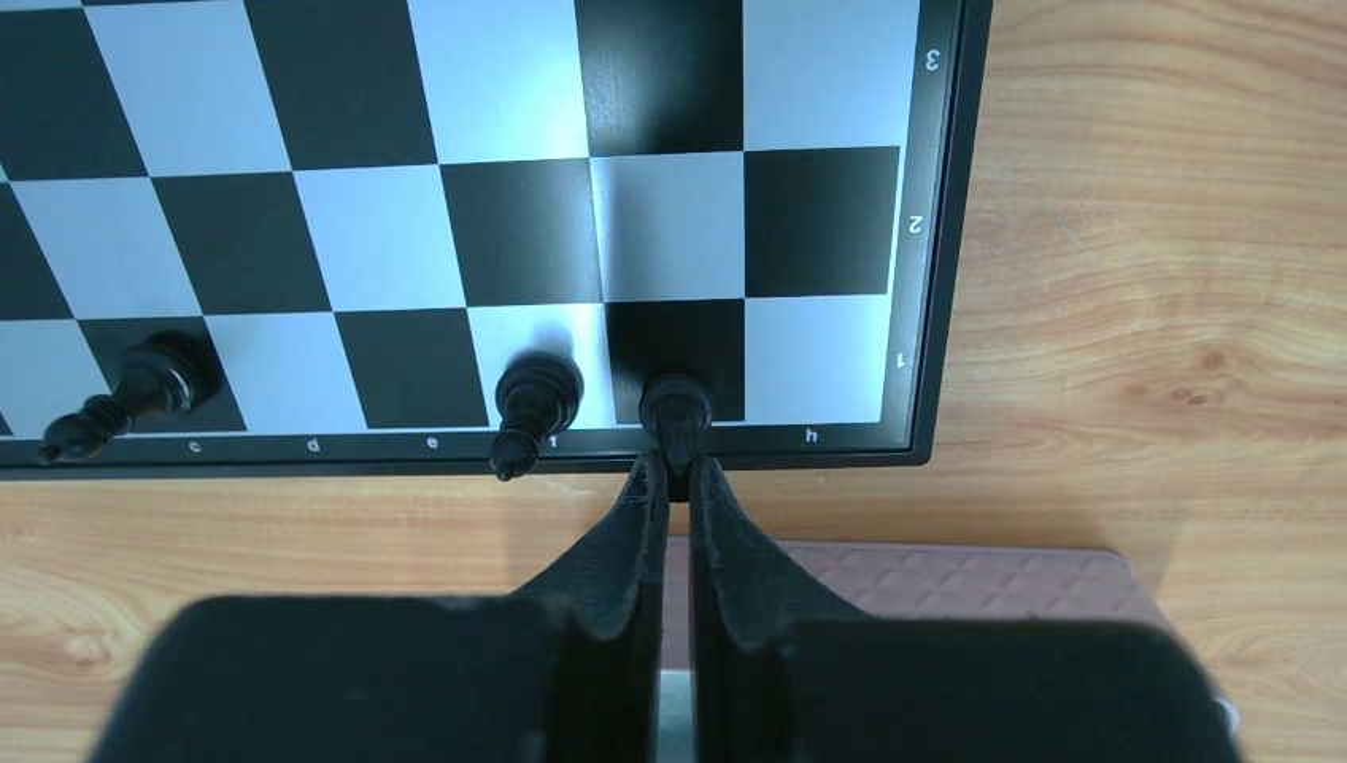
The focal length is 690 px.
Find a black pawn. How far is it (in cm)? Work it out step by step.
Pixel: (540, 388)
Endpoints: (531, 469), (543, 353)
Apparent size = sqrt((543 - 531)**2 + (469 - 353)**2) = 117 px
Actual size ~ 2.7 cm
Distance from the camera = focal length * actual size / apparent size = 690 * 2.7 / 117 = 15.9 cm
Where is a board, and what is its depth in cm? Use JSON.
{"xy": [385, 191], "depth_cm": 14.5}
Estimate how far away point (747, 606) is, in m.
0.07
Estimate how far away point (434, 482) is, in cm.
20.0
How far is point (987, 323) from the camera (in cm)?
17.2
